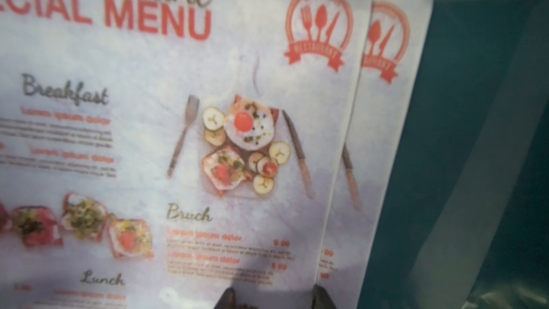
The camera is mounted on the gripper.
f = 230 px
Am I to the right of the top red-headed paper menu located at (x=158, y=153), meaning I should slide left? Yes or no? -> yes
Robot, how far forward along the gripper's axis is the top red-headed paper menu located at (x=158, y=153) from your fingertips? -> about 0.009m
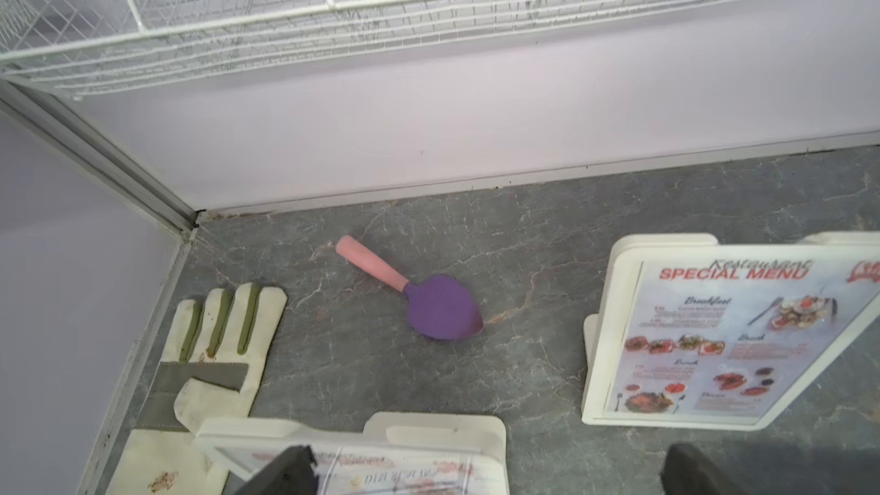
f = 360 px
Am I to the right of the spatula located at (x=412, y=297), meaning I should slide left? Yes or no? -> yes
Robot, how far forward along the gripper's axis is the red-headed SPECIAL MENU sheet located at (x=737, y=341) from your fingertips? -> about 0.141m
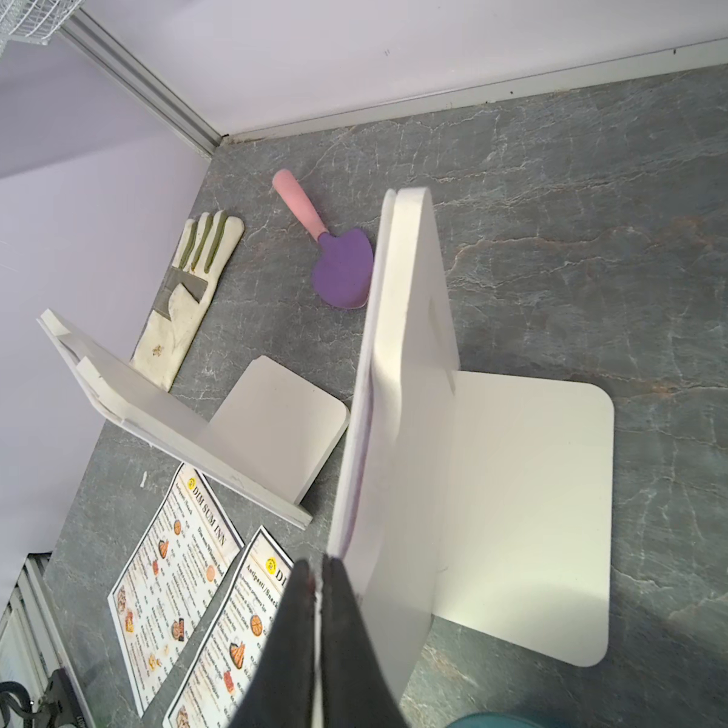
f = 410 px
Am I to the right of the upright white plastic menu holder located at (x=408, y=316), meaning I should slide left? Yes or no? -> no
Robot, how far forward along the gripper's axis is the upright white plastic menu holder located at (x=408, y=316) from your fingertips? -> about 0.052m
